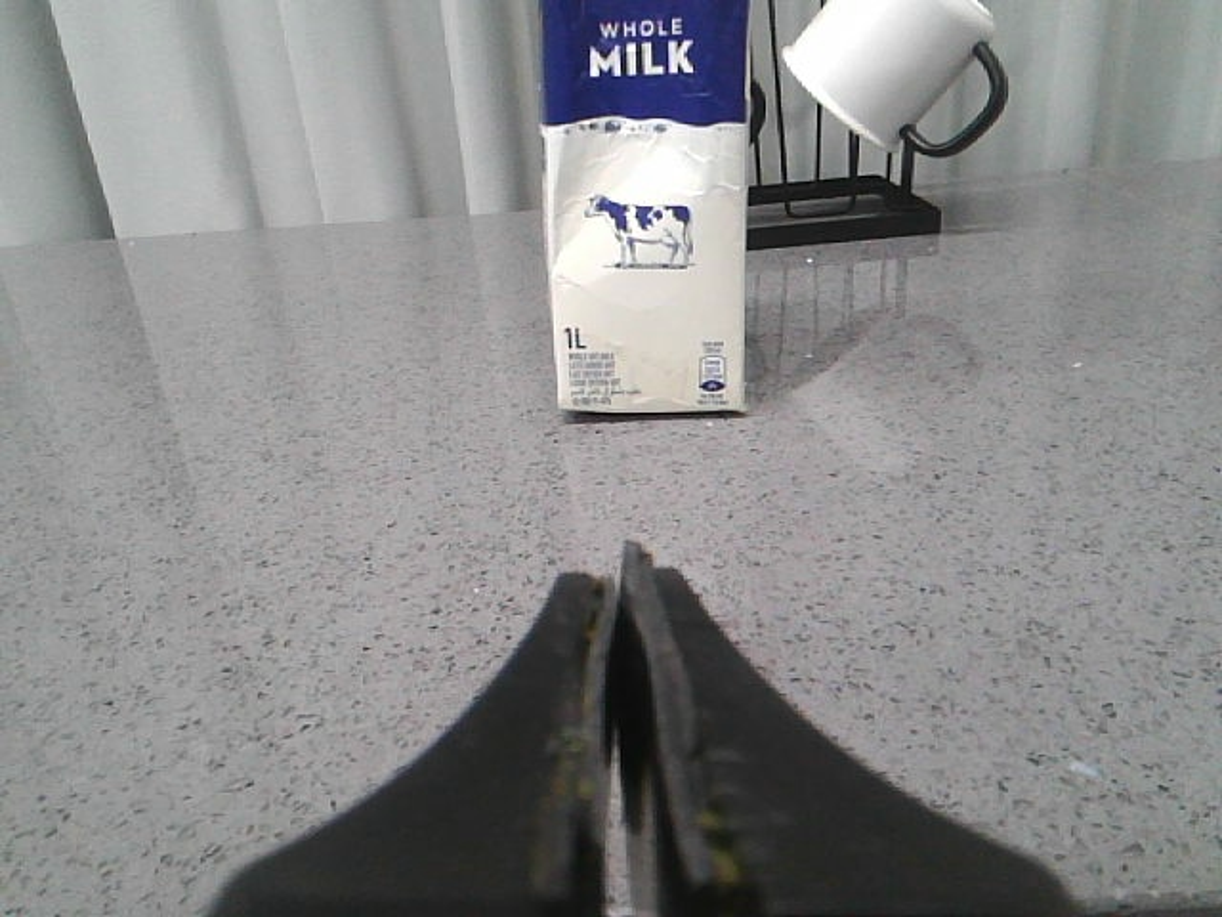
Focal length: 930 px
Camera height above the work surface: 0.15 m
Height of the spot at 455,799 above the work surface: 0.10 m
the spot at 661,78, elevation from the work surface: 0.13 m
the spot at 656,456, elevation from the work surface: 0.00 m
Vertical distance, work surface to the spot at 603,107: 0.12 m
